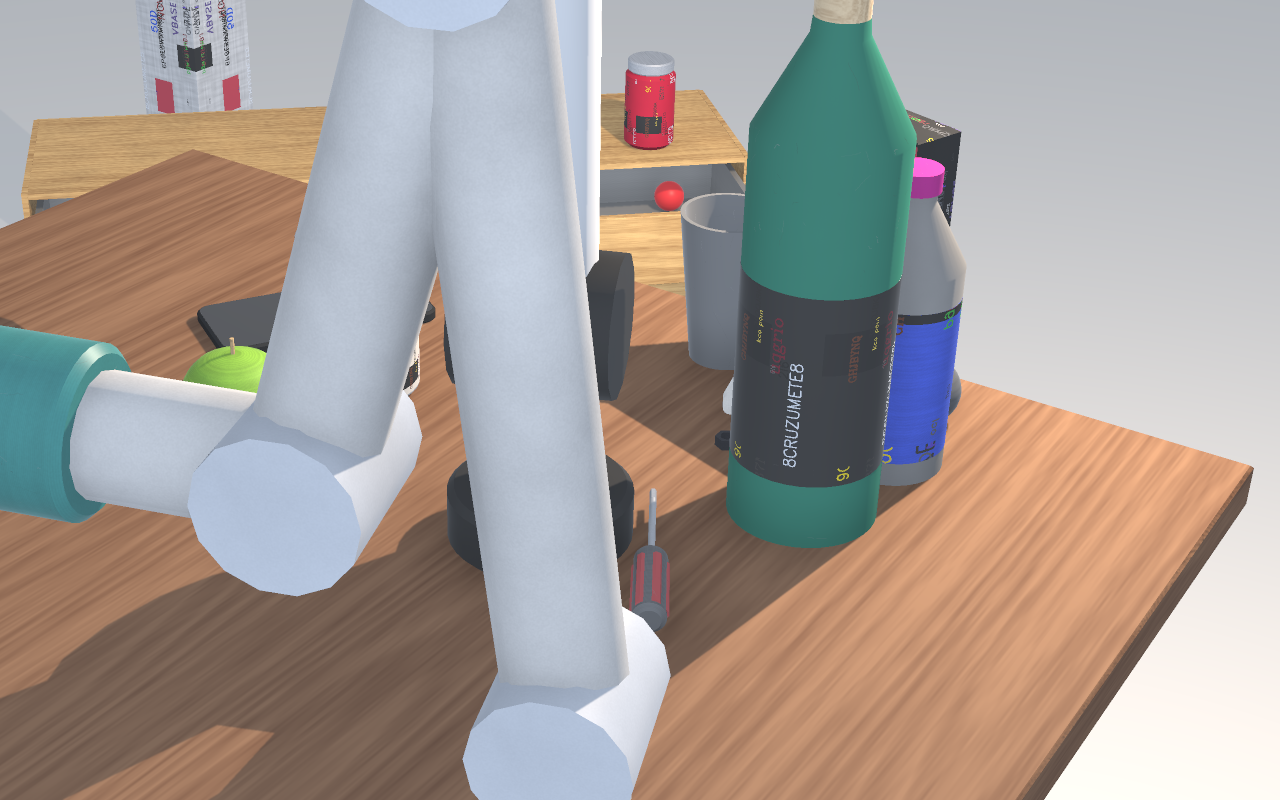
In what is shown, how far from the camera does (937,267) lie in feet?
3.513

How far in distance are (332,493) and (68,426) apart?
0.293ft

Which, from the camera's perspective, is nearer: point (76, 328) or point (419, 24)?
point (419, 24)

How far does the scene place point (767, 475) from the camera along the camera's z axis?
41.55 inches

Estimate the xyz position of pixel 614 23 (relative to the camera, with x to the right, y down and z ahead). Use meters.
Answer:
(-0.062, -0.910, 4.582)

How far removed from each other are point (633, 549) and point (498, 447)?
518 millimetres

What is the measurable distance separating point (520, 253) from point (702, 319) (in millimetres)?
721

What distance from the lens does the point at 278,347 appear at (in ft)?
1.830

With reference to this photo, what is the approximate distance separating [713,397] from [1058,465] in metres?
0.222

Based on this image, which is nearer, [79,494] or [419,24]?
[419,24]

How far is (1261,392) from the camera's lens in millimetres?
3016

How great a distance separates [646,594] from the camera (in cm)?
99.0

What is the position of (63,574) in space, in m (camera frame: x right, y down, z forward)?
(-0.311, 0.094, 1.024)

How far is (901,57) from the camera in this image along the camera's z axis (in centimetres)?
442.3

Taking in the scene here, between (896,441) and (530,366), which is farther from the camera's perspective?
(896,441)

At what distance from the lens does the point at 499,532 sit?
1.860 feet

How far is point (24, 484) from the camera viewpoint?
58.4 centimetres
